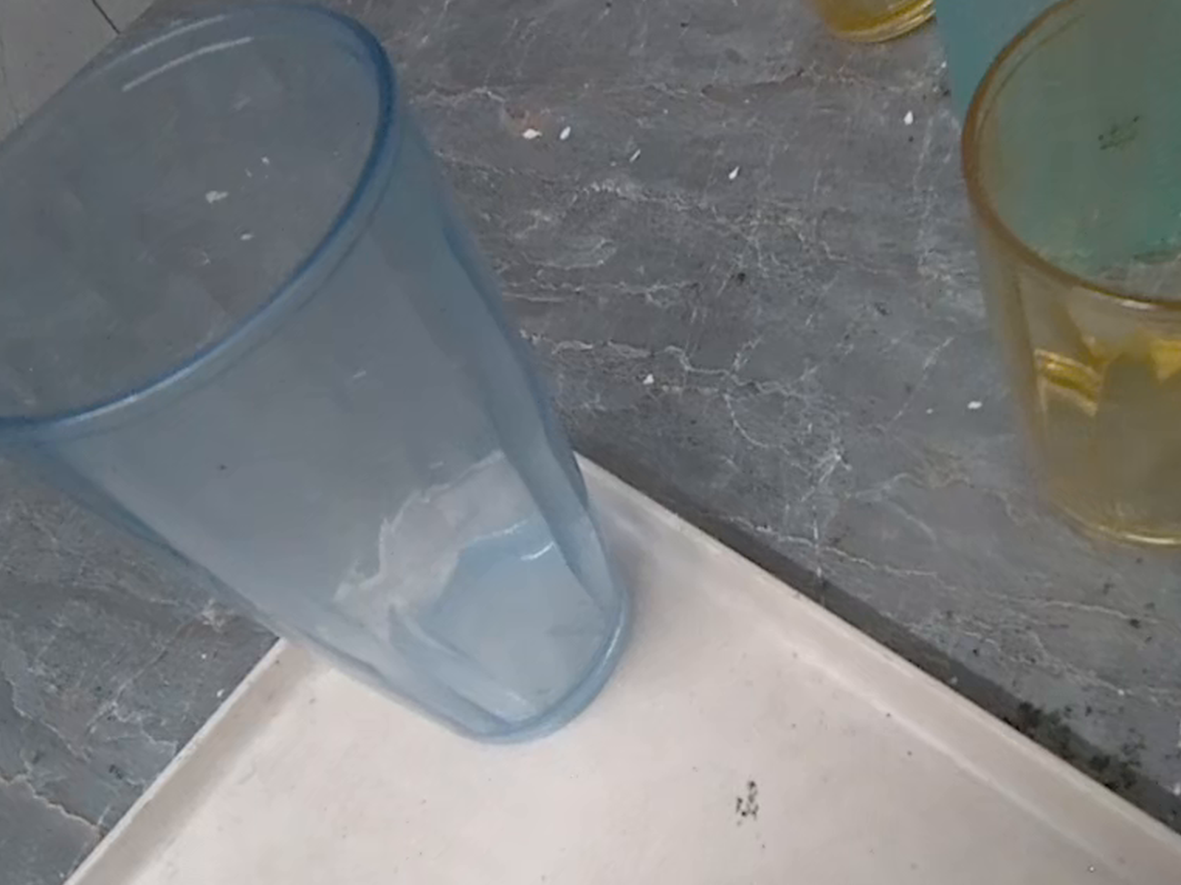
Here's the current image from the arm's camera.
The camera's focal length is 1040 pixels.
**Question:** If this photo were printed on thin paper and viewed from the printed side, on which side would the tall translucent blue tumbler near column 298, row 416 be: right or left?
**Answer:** left

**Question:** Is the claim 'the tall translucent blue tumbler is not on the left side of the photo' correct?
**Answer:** no

